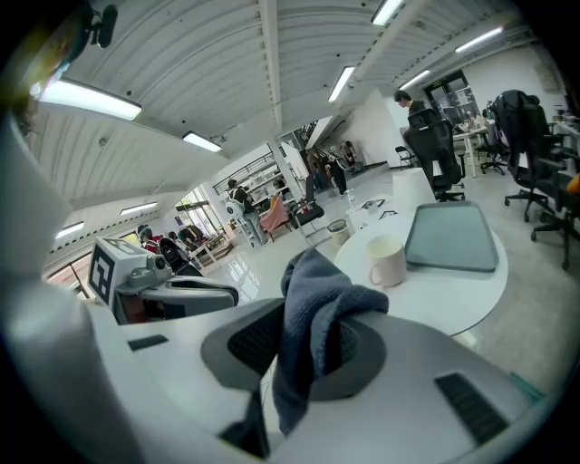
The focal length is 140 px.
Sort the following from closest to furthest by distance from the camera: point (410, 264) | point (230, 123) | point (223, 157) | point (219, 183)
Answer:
1. point (410, 264)
2. point (230, 123)
3. point (223, 157)
4. point (219, 183)

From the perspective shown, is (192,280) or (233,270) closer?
(192,280)

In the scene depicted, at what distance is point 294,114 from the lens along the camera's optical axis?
316.8 cm

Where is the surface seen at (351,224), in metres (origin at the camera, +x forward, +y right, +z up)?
(1.531, 0.665, 0.075)

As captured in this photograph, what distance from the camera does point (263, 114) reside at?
2.529 metres

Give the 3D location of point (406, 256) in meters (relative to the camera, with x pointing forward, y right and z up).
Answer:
(0.293, 0.291, -0.068)

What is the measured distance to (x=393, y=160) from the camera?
3600 millimetres

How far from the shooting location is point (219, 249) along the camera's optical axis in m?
3.995

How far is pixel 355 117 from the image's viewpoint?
12.863 feet

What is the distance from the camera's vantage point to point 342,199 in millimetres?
3452

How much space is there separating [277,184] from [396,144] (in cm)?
388.1

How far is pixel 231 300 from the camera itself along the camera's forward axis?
0.129m

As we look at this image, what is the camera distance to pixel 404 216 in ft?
1.460

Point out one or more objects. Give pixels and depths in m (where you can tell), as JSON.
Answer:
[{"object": "dark blue-grey cloth", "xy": [312, 313], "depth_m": 0.079}, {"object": "mug", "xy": [387, 260], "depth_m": 0.235}, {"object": "mat", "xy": [451, 237]}]

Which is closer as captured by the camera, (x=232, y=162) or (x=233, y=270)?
(x=233, y=270)

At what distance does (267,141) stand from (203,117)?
2230mm

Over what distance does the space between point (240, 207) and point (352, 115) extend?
17.196 feet

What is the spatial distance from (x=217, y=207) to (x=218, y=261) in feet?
6.330
